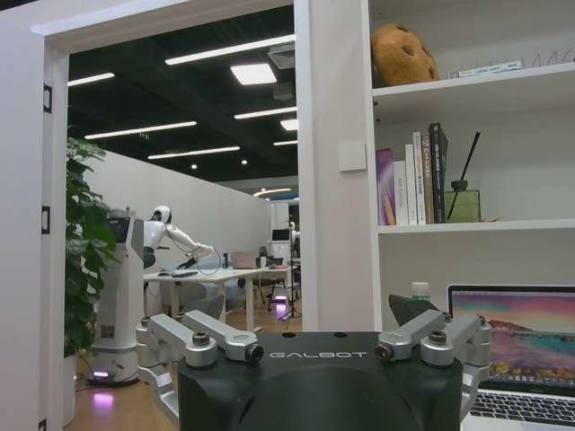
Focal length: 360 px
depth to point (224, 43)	476.2 centimetres.
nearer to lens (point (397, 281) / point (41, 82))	Point (397, 281).
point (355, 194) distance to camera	112.4 centimetres.
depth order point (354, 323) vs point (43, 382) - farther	Point (43, 382).
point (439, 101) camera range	91.0 centimetres.
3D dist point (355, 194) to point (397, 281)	29.7 centimetres.
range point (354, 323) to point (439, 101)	68.9 centimetres.
